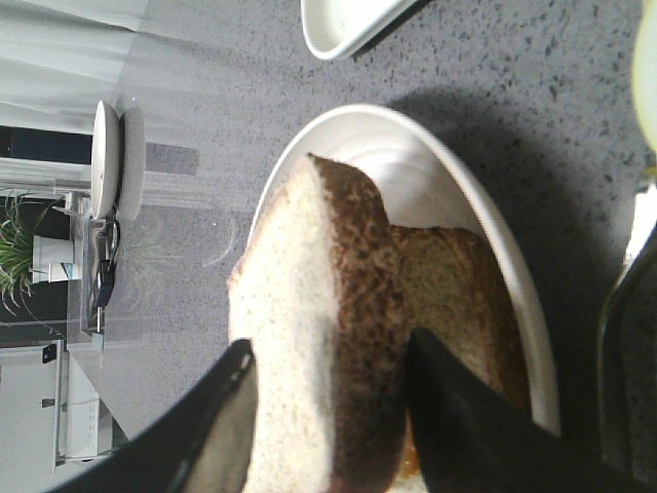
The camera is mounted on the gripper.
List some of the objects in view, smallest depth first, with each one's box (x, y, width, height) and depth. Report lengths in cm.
1. white plate: [632, 0, 25, 151], 10.1 cm
2. metal butter knife: [596, 165, 61, 308], 10.9 cm
3. white plate: [250, 105, 311, 329], 17.5 cm

